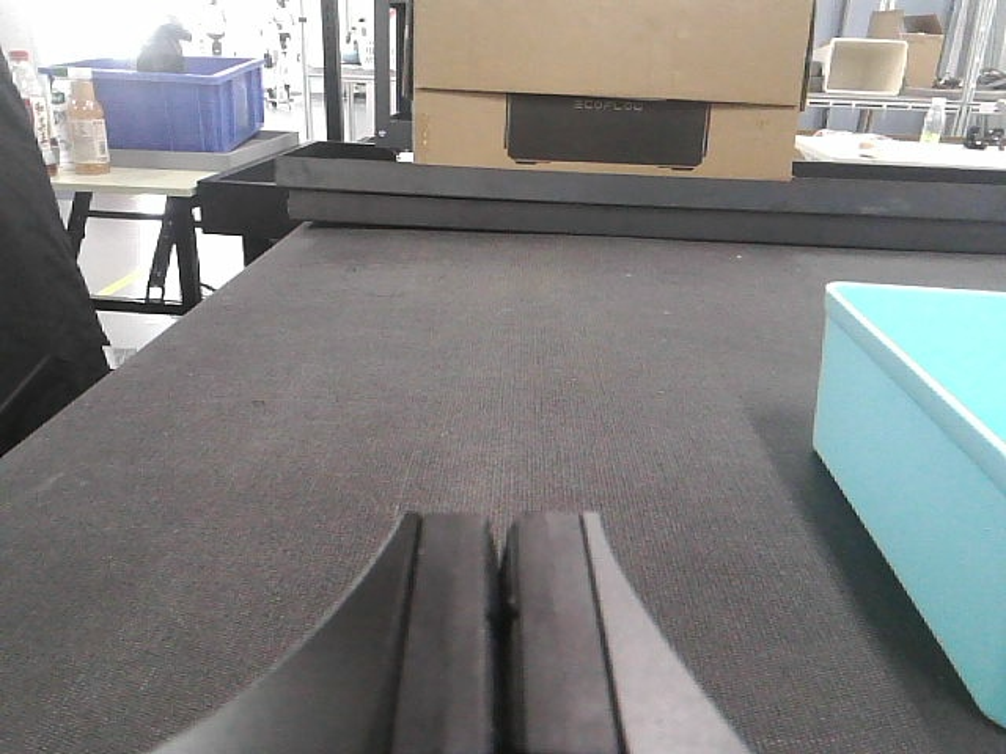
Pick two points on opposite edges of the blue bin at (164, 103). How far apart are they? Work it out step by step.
Real size ~ 13.9 cm
Edge pixels: (164, 74), (164, 150)
Size in pixels = 150 - 74 = 76 px
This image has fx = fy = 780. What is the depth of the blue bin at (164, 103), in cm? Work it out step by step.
Depth = focal length * real size / size in pixels = 780 * 13.9 / 76 = 142.7 cm
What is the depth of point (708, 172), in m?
0.949
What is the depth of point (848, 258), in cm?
90.2
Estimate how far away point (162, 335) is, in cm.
63.1
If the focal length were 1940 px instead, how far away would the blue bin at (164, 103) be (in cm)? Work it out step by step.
Depth = focal length * real size / size in pixels = 1940 * 13.9 / 76 = 354.8 cm
